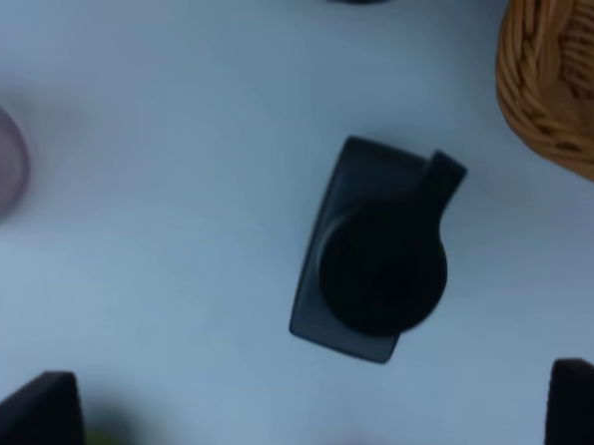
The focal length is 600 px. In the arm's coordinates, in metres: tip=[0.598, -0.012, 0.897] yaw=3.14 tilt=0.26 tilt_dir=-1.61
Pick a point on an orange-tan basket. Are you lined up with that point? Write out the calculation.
Orange-tan basket: at (555, 57)
Where the gripper would land: (299, 264)
Gap right in the image ≈ 0.098 m
Gap up in the image ≈ 0.086 m
Image right, in the arm's axes = (cos(yaw), sin(yaw)) = (cos(3.14), sin(3.14)) = (-1.000, 0.002)
Image up, in the arm's axes = (-sin(yaw), cos(yaw)) = (-0.002, -1.000)
Move = gap right · image right + gap up · image up = 0.098 · (-1.000, 0.002) + 0.086 · (-0.002, -1.000) = (-0.098, -0.086) m
New position = tip + move = (0.598, -0.012) + (-0.098, -0.086) = (0.500, -0.098) m
Length of the move = √((-0.098)² + (-0.086)²) = 0.130 m
Lined up (within 0.02 m)? 0.130 ≥ 0.02, so no
